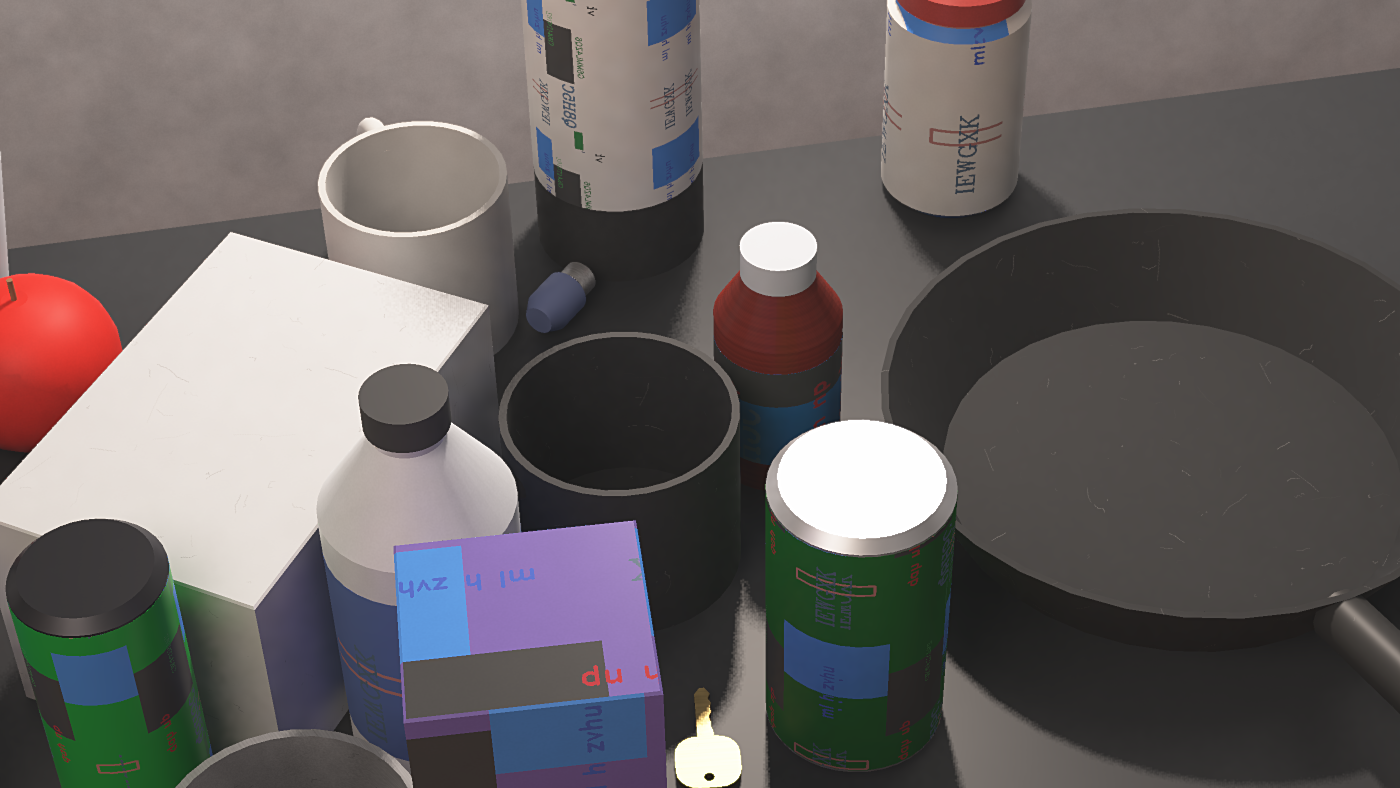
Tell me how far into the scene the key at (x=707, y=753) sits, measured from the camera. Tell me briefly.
Approximately 95 centimeters.
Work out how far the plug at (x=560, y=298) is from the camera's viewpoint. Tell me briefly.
I'd estimate 112 centimeters.
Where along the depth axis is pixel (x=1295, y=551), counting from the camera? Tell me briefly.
102 centimeters from the camera.
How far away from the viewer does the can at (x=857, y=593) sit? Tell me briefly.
The camera is 87 centimeters from the can at (x=857, y=593).
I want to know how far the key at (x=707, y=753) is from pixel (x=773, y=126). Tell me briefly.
It comes to 76 centimeters.
